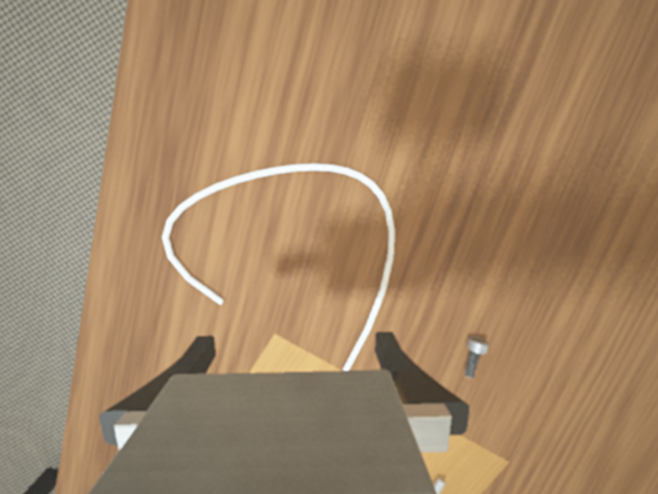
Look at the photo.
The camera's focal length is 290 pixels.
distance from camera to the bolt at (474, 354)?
239 millimeters
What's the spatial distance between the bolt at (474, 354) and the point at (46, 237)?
1405 millimeters
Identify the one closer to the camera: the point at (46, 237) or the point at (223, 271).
the point at (223, 271)
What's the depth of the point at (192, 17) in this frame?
181 millimeters
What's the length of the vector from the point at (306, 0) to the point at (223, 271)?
196 millimeters
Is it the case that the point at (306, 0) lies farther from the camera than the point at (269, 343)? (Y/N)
N
